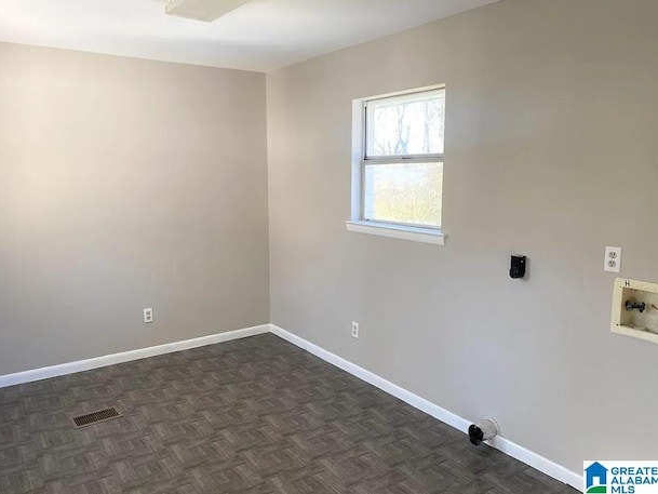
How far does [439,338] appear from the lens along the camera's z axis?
10.6 ft

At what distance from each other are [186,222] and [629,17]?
11.3 ft

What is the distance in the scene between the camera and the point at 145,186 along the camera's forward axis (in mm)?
4150

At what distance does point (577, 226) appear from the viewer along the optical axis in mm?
2426

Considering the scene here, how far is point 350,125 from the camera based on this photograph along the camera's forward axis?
375 centimetres

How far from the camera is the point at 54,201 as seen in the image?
377 centimetres

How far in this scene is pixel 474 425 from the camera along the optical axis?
2924mm

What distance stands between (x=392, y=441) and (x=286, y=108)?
2889 mm

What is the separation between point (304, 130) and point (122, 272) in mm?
1916

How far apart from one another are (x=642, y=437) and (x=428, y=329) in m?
1.31

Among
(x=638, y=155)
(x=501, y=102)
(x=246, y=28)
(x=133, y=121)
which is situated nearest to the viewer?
(x=638, y=155)

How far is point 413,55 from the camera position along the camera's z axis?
3199 mm

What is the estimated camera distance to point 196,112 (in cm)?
433

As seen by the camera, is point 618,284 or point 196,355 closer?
point 618,284

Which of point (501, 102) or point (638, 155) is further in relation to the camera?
point (501, 102)

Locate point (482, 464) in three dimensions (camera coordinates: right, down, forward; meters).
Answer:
(0.83, 1.18, 2.75)

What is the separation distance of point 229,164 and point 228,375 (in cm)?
186

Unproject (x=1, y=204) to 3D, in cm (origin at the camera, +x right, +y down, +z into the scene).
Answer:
(-233, -30, 357)

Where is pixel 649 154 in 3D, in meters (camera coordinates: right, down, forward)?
(1.35, -0.39, 2.14)

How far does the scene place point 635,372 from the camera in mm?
2259

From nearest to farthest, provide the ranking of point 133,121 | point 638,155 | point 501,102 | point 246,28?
point 638,155, point 501,102, point 246,28, point 133,121

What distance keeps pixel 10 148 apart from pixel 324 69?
237 cm

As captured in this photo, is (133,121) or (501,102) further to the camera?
(133,121)
